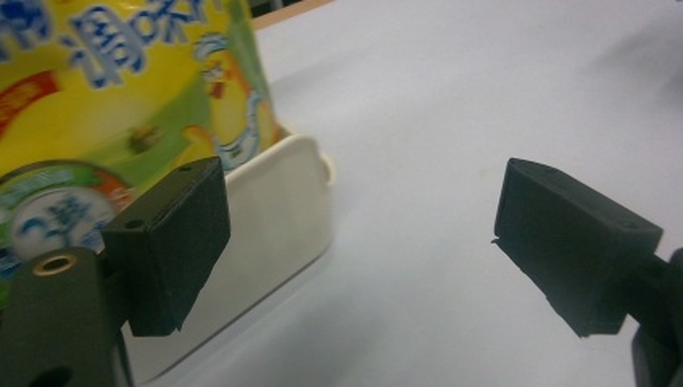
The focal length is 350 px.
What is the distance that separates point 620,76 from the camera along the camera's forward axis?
0.973 ft

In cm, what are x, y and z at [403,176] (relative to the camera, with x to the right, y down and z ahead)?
(4.1, -1.2, 23.4)

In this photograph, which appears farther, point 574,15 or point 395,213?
point 574,15

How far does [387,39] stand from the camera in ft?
1.259

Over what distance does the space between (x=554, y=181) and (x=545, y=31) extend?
36.7cm

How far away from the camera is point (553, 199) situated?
8.1cm

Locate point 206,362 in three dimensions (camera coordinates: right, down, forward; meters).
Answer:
(-0.062, 0.077, 0.160)

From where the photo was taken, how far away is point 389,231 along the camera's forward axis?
204mm

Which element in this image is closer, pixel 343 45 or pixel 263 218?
pixel 263 218

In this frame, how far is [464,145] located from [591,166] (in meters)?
0.081

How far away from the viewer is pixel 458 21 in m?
0.403

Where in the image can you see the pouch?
(120, 89)

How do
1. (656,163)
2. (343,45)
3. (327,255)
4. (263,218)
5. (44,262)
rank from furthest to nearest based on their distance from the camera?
(343,45) → (656,163) → (327,255) → (263,218) → (44,262)

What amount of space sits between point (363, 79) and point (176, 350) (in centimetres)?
26.4

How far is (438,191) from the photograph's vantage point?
0.222 m

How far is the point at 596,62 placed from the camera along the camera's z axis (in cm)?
31.6

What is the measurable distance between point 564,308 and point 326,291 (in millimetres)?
119

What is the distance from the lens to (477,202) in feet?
0.702
